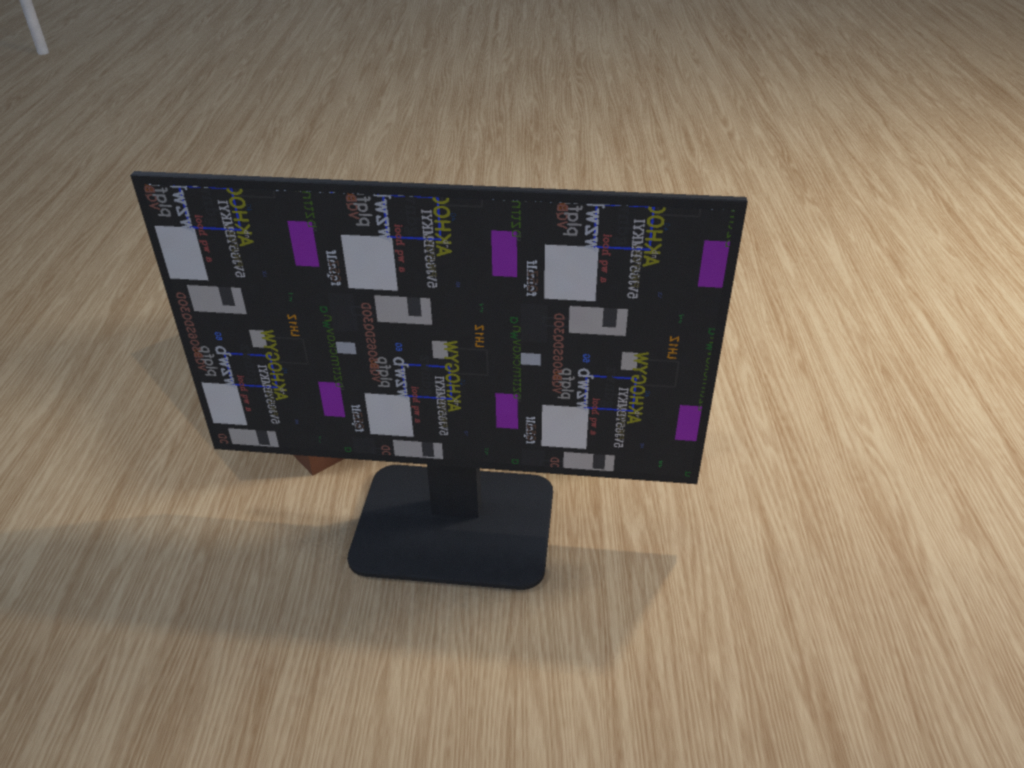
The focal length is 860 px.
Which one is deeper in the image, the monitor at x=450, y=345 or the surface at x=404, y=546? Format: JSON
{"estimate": "surface at x=404, y=546"}
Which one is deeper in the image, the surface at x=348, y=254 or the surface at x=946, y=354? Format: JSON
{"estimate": "surface at x=946, y=354"}
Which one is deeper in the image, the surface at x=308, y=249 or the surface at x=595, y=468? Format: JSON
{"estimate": "surface at x=595, y=468"}
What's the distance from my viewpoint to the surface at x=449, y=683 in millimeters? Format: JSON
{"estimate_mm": 837}
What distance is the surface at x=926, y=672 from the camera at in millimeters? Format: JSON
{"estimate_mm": 842}
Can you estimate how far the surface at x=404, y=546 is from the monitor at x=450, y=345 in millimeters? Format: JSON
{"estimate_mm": 262}
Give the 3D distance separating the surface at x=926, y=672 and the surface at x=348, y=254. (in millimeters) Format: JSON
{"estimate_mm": 686}
